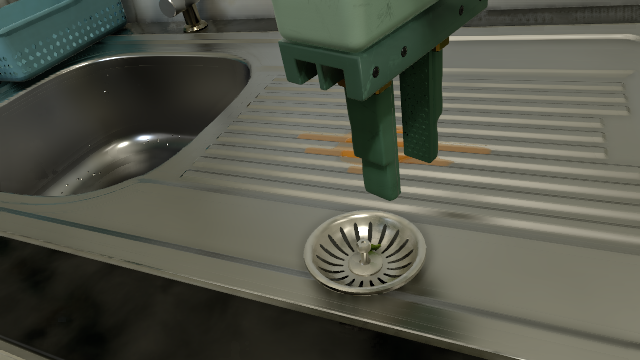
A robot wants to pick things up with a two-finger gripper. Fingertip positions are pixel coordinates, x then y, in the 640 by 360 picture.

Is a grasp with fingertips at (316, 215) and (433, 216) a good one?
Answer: No

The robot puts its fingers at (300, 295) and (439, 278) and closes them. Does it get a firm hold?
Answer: Yes

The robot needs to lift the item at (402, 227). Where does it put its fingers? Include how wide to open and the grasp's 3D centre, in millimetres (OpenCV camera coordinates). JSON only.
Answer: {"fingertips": [[301, 270], [431, 254]], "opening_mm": 90, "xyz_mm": [31, 56, 303]}

